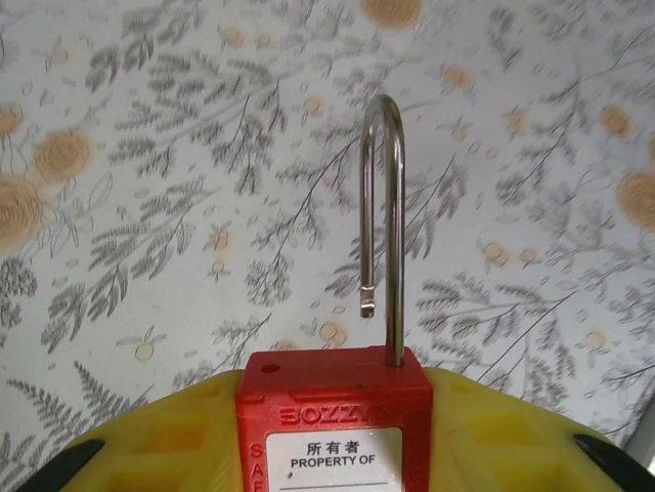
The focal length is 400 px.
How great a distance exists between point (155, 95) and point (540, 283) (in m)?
0.240

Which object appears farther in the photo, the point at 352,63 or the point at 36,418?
the point at 352,63

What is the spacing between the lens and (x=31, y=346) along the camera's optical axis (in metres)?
0.183

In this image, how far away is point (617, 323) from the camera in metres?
0.212

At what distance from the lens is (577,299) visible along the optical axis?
0.701ft

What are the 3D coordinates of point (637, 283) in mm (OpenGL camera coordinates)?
(171, -20, -220)

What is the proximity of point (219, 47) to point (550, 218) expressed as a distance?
22.0 cm

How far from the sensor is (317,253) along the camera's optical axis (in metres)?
0.208

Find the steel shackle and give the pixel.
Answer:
(389, 206)

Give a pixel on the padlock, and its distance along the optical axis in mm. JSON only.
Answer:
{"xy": [334, 409], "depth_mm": 75}

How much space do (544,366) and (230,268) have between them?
16.7cm

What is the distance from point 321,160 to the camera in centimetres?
22.5

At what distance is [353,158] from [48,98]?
0.174 meters

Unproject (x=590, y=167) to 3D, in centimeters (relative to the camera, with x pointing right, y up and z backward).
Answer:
(15.7, 4.8, -24.0)

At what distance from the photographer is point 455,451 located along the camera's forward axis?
0.068 m

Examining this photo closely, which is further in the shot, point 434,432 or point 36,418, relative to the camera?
point 36,418

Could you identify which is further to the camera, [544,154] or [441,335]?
[544,154]

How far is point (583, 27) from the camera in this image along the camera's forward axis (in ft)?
0.897

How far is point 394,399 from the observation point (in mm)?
75
